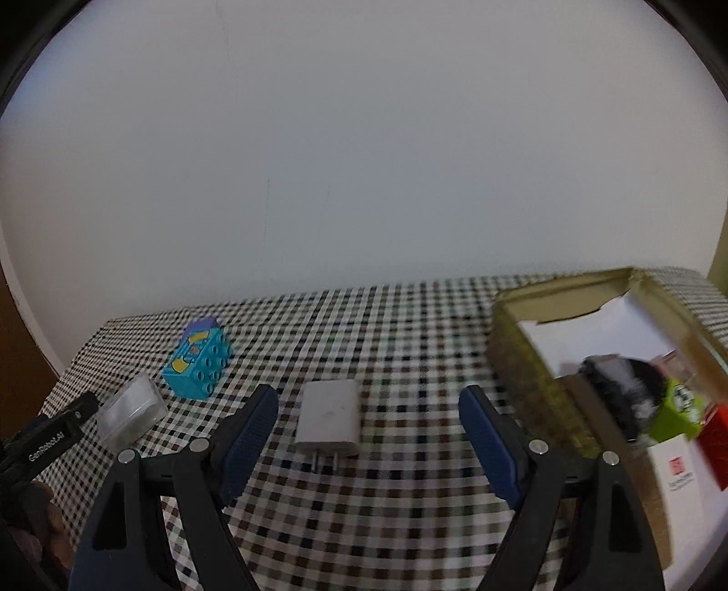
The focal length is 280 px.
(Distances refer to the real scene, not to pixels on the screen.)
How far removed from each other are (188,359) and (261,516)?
0.529 ft

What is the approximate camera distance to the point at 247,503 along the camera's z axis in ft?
0.47

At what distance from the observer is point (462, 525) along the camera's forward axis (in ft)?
0.38

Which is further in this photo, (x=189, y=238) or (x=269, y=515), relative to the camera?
(x=189, y=238)

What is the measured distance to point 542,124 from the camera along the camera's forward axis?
0.22m

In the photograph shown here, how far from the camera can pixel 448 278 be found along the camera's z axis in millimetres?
332

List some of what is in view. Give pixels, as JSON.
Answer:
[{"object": "olive cardboard box", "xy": [523, 359]}, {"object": "white plug-in charger adapter", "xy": [328, 418]}]

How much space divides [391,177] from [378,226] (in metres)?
0.06

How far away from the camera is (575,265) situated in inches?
12.15

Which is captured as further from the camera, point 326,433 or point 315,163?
point 315,163

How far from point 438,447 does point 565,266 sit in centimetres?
30.0

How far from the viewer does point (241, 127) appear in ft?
0.80

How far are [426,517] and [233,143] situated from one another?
14.87 inches

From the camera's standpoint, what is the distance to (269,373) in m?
0.25

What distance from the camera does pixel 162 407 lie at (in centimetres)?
21.0

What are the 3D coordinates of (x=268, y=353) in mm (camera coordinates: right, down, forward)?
(-101, 48, 270)

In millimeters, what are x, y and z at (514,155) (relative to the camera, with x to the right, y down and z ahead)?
(159, -163, 246)

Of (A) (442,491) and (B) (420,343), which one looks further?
(B) (420,343)
